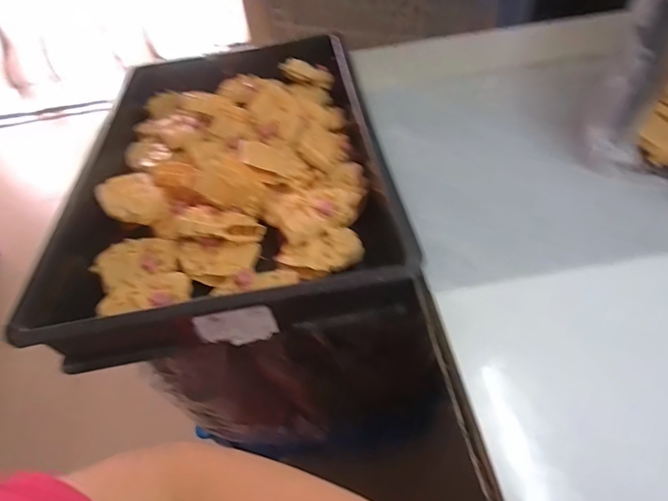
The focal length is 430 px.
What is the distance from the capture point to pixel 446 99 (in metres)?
0.66

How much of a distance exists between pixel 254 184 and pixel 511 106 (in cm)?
39.2

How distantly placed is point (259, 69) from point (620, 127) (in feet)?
1.88

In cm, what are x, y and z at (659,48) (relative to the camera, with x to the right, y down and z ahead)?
(32.2, -20.0, 42.1)

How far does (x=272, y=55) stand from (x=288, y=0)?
1.24 metres

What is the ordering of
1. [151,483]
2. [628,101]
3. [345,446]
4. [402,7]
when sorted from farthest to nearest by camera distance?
[402,7] > [345,446] > [628,101] > [151,483]

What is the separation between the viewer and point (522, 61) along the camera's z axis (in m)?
0.72

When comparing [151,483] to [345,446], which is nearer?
[151,483]

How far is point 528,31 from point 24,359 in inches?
58.74

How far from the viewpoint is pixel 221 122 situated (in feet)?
2.23

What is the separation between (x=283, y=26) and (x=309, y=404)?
5.700ft

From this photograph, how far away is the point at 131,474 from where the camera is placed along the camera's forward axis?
9.22 inches

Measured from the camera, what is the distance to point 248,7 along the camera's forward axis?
1896 mm

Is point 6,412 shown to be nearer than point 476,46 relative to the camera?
No

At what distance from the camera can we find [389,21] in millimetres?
1705

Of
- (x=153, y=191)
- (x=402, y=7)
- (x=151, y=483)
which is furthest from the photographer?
(x=402, y=7)

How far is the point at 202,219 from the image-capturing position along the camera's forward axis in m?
0.53

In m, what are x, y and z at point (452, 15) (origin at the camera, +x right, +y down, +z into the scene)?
(0.441, -0.869, 1.591)

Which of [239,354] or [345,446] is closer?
[239,354]

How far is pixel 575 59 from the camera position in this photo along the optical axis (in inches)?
27.82

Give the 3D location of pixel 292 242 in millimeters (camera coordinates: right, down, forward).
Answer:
(-51, -10, 529)

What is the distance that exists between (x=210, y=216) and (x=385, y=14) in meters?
1.51

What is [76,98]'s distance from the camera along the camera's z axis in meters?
2.39
